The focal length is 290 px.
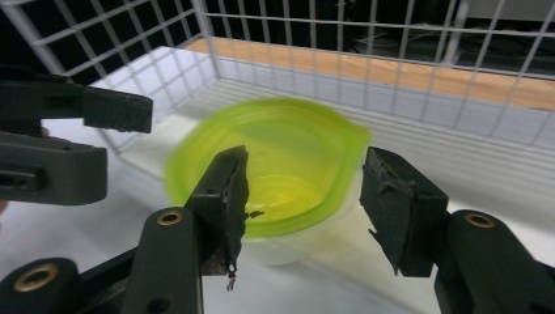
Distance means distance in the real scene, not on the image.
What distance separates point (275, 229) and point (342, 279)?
9.2cm

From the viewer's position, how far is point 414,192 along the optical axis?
70mm

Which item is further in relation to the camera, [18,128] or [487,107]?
[487,107]

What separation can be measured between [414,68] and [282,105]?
0.267 m

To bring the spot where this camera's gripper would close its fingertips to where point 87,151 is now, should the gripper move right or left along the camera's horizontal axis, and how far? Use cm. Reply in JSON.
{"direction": "left", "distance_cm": 7.7}

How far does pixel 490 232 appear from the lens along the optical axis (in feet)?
0.204

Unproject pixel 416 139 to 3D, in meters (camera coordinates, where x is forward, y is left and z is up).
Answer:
(0.233, -0.115, 0.014)

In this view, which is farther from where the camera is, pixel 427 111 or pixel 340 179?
pixel 427 111

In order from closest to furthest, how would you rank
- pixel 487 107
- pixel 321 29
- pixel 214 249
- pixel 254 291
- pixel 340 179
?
pixel 214 249, pixel 340 179, pixel 254 291, pixel 487 107, pixel 321 29

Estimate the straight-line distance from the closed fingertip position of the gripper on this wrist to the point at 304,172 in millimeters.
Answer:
34

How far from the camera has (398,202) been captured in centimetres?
7.5

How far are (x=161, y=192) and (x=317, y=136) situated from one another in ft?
0.518

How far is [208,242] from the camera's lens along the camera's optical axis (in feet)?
0.230

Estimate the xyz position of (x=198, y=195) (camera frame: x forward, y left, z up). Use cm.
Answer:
(6.9, 1.9, -0.9)

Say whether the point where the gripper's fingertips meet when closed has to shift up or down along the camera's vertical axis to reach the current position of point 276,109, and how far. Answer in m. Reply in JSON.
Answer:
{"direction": "up", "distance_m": 0.037}

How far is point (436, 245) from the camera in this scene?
0.229ft

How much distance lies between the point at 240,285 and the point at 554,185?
0.706 ft

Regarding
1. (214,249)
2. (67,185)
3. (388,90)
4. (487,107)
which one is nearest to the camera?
(214,249)

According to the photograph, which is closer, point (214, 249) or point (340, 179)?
point (214, 249)

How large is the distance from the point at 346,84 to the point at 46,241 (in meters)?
0.313

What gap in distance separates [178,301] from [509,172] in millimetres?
234

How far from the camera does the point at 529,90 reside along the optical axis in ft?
0.946

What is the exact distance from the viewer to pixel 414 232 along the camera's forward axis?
0.231ft

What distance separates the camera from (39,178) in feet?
0.316

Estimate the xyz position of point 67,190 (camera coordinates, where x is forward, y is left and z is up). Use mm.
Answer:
(100, 74, -12)

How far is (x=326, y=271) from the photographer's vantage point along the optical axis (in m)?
0.180

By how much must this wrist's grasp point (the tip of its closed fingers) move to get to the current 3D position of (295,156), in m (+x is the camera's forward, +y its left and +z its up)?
(0.049, -0.001, 0.007)
